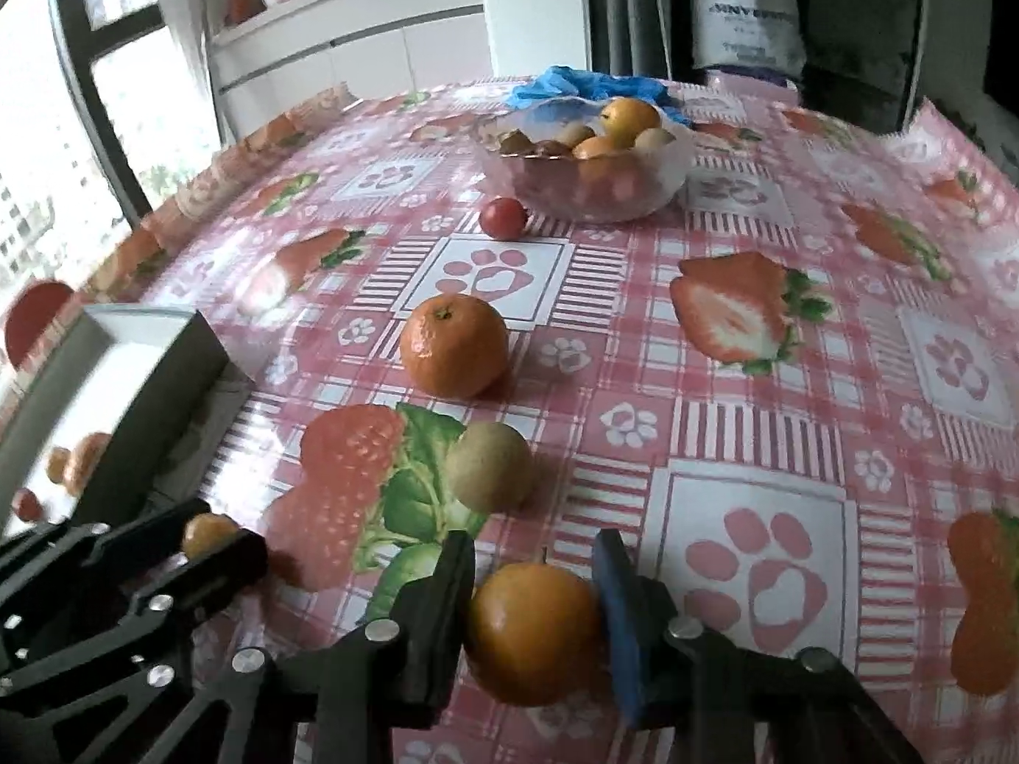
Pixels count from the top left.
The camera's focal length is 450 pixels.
A list sorted from nearest to farthest from the camera puts the orange at pixel x=453, y=344 before the red tomato at pixel x=503, y=218. Is that order correct or wrong?
correct
Turn the image a quarter turn counterclockwise. Which of the red tomato at pixel x=503, y=218 or the orange at pixel x=453, y=344 would then be further left?
the red tomato
